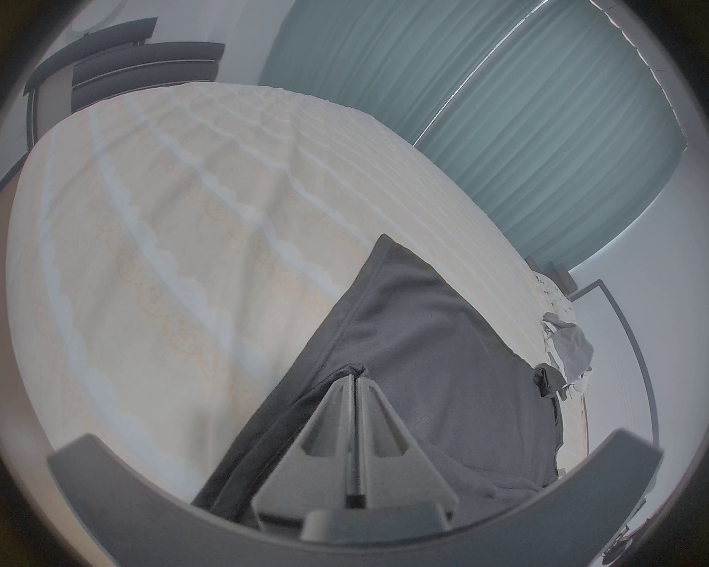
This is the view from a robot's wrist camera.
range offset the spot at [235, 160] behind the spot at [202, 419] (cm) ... 10.0
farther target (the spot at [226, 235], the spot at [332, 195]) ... spot at [332, 195]
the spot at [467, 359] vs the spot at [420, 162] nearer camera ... spot at [467, 359]
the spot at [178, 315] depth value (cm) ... 8.4
